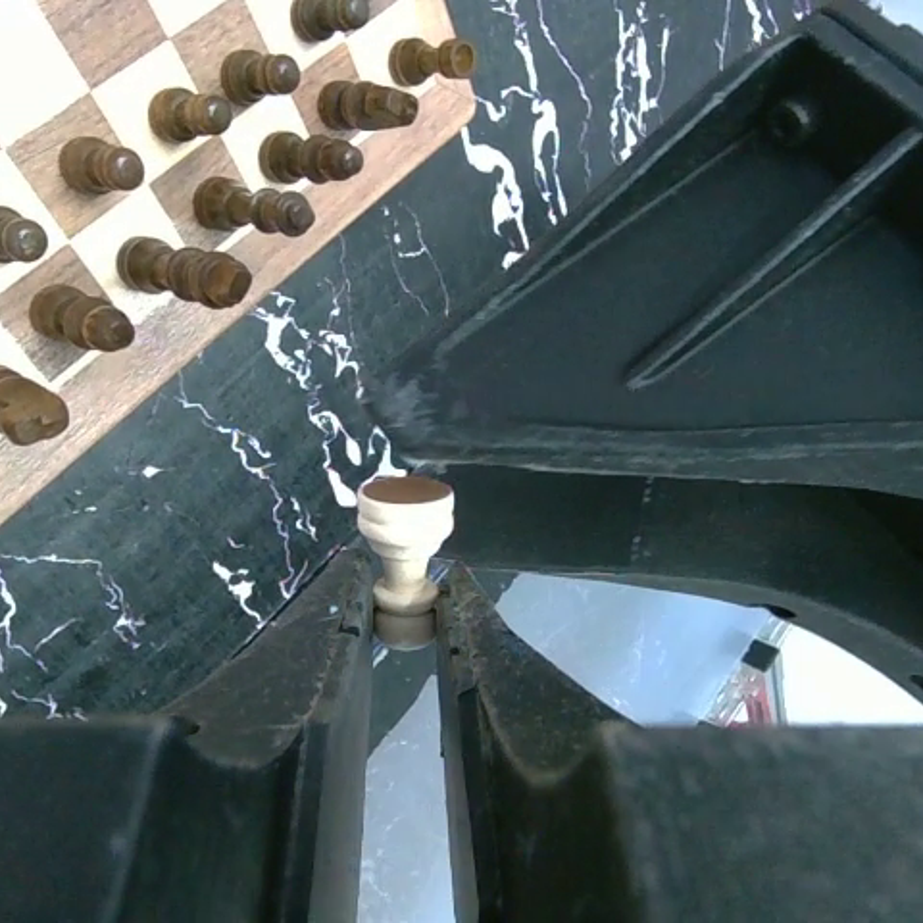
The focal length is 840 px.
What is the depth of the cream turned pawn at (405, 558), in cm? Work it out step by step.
True size ≈ 2.8 cm
Opposite edges: (405, 477), (405, 648)
Size in the image = 648 - 477 = 171 px
Depth = focal length × true size / size in the image = 840 × 2.8 / 171 = 13.8 cm
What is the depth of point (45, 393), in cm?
22.3
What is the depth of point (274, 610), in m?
0.374
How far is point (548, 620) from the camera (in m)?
0.530
